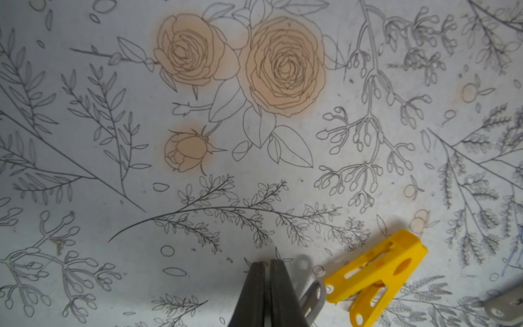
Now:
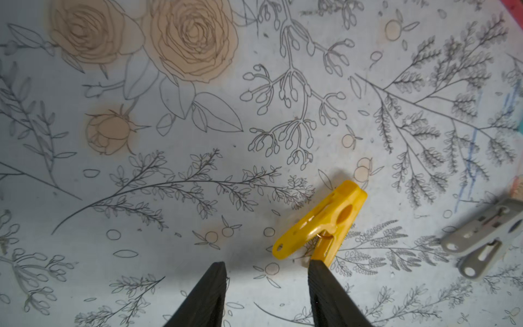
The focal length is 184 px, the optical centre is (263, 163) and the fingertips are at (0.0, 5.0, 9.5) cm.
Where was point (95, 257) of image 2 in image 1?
[144, 270]
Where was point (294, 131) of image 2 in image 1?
[361, 174]
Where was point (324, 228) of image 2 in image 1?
[381, 278]
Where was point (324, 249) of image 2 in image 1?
[370, 297]
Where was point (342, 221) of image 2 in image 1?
[399, 273]
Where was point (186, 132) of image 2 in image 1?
[259, 160]
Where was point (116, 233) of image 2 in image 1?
[170, 250]
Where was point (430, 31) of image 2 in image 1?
[504, 98]
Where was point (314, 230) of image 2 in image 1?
[369, 278]
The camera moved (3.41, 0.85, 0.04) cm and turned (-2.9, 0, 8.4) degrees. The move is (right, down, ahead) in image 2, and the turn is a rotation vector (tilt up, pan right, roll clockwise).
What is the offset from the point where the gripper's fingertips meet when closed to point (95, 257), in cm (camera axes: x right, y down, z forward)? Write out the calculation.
Same point in image 1: (144, 270)
Lens distortion: small
Corrected for the turn = (144, 270) rotated by (2.9, 0, -8.4) degrees = (163, 273)
Shift in x = 163 − 95 = 68 px
Pixels from centre = 163 − 263 = -100 px
Depth = (focal length × move right − pixels from centre × move ahead) / shift = (184 × 3.41 − (-100) × 0.04) / 68 = (627.44 − (-4)) / 68 = 631.44 / 68 = 9.3 cm
Right of the camera ≈ -8.5 cm
Down from the camera ≈ 4.4 cm
From the fingertips = (right, down, depth) − fingertips = (-8.5, 4.4, 9.3) − (0.0, 5.0, 9.5) = (-8.5, -0.6, -0.2) cm
Between the fingers? no
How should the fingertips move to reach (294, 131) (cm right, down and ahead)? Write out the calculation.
Same point in image 1: (361, 174)
Lens distortion: small
Corrected for the turn = (361, 174) rotated by (2.9, 0, -8.4) degrees = (361, 150)
Shift in x = 361 − 294 = 67 px
Pixels from centre = 361 − 263 = 98 px
Depth = (focal length × move right − pixels from centre × move ahead) / shift = (184 × 3.41 − 98 × 0.04) / 67 = (627.44 − 3.92) / 67 = 623.52 / 67 = 9.3 cm
Right of the camera = (x − centre x) × depth / focal length = (294 − 263) × 9.3 / 184 = 1.6 cm
Down from the camera = (y − centre y) × depth / focal length = (131 − 163) × 9.3 / 184 = -1.6 cm
From the fingertips = (right, down, depth) − fingertips = (1.6, -1.6, 9.3) − (0.0, 5.0, 9.5) = (1.6, -6.6, -0.2) cm
Between the fingers? no
